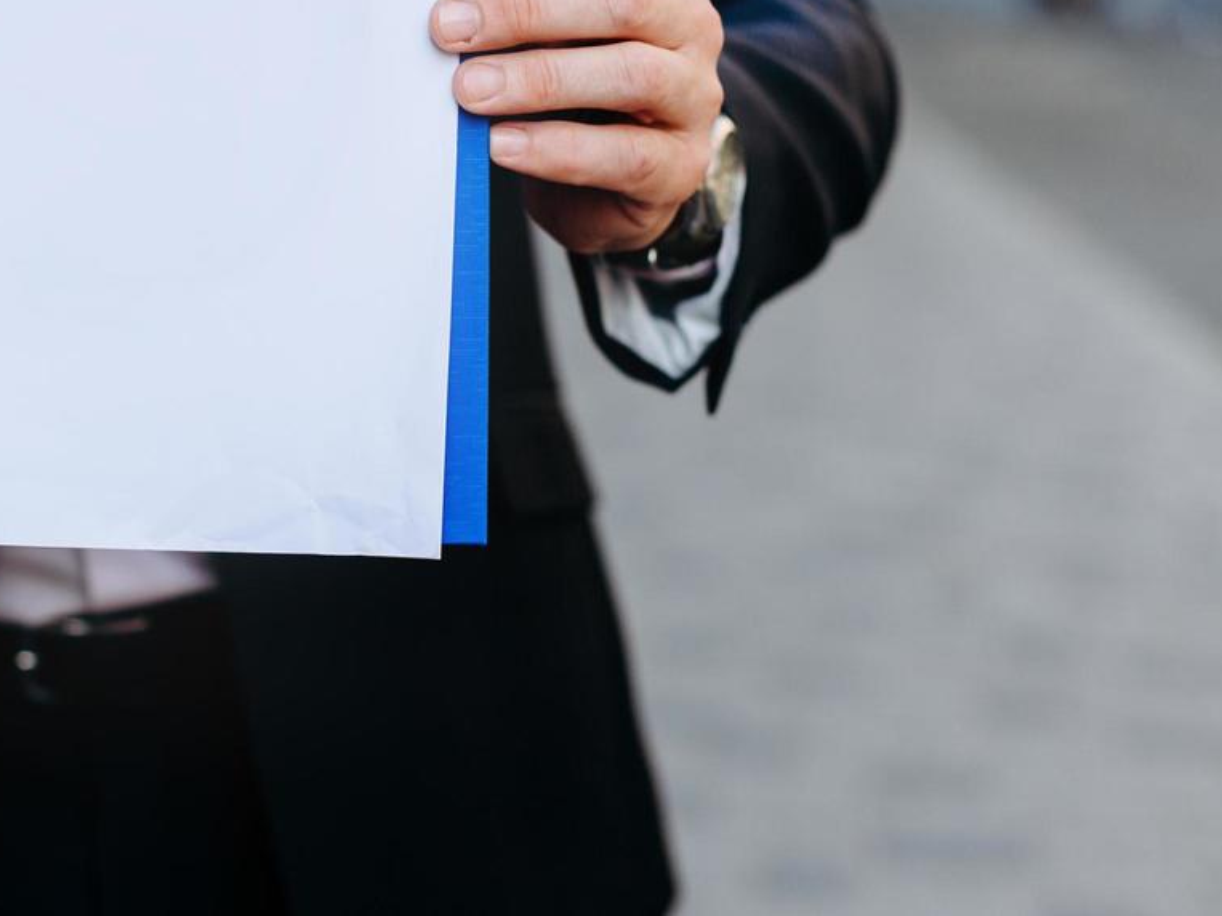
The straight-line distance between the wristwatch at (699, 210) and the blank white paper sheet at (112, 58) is 0.22 m.
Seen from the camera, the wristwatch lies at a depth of 1.40 m.
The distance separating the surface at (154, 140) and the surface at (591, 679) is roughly 0.36 m.
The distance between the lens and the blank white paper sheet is 1.30 m.
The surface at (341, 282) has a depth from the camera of 1.30 m.
